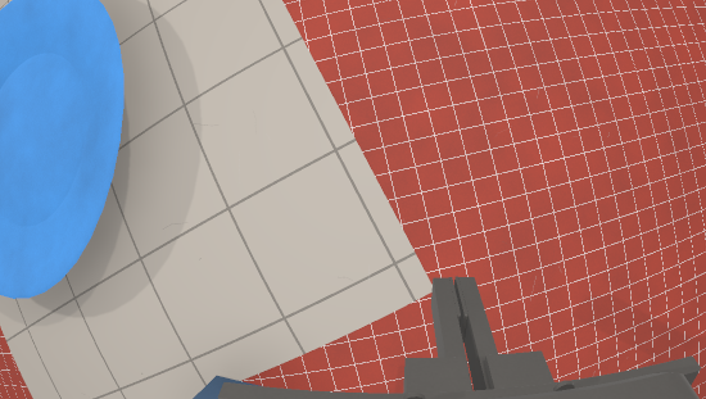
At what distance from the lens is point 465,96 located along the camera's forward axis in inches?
7.36

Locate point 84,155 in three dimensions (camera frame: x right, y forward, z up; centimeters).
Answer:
(-15.4, 19.7, 2.3)

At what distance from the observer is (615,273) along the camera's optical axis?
0.586 ft

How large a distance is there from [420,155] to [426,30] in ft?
0.211

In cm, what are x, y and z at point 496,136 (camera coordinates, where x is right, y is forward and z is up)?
(6.8, 18.5, 3.0)

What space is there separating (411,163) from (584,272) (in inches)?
4.11

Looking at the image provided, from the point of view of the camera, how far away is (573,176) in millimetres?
182

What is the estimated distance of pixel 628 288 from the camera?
7.00 inches

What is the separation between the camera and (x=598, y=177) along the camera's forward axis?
181mm

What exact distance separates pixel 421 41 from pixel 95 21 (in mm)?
182

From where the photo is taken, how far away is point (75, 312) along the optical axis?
7.94 inches

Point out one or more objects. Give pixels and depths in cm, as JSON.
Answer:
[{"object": "plate", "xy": [32, 139], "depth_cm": 20.3}]

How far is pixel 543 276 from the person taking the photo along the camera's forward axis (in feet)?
0.597

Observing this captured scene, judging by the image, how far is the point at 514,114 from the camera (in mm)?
185

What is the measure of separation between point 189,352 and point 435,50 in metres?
0.200
